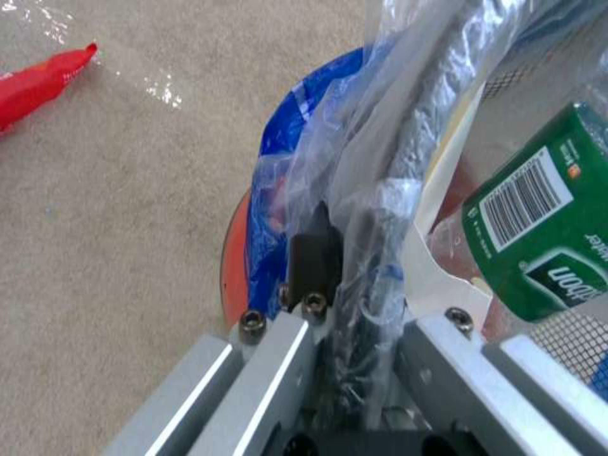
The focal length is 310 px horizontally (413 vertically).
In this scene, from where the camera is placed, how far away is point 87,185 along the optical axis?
1.255ft

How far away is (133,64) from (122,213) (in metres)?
0.173

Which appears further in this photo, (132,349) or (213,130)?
(213,130)

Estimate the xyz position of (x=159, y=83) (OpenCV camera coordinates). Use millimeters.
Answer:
(-211, -157, 455)

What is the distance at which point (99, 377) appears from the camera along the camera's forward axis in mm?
343

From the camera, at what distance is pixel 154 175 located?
420mm

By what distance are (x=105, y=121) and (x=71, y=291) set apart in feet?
0.558

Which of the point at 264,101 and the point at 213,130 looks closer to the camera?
the point at 213,130

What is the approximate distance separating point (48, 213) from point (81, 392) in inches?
6.23

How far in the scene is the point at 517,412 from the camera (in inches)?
2.42

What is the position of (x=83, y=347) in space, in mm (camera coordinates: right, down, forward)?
(-243, 101, 343)

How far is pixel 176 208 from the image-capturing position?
1.386 ft

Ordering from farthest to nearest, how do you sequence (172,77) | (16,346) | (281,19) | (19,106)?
(281,19)
(172,77)
(19,106)
(16,346)

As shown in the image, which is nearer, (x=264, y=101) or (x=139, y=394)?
(x=139, y=394)

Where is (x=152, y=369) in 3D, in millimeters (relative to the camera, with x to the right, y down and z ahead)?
(-179, 128, 367)

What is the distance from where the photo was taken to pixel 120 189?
0.398m

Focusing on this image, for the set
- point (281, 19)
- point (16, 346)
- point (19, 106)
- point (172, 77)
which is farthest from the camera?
point (281, 19)

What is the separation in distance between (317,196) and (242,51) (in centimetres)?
47.3

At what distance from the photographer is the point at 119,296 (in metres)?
0.369

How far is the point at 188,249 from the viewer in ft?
1.368

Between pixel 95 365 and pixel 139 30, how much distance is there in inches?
14.06

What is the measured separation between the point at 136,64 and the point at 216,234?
0.220 metres

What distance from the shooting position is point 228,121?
19.26 inches
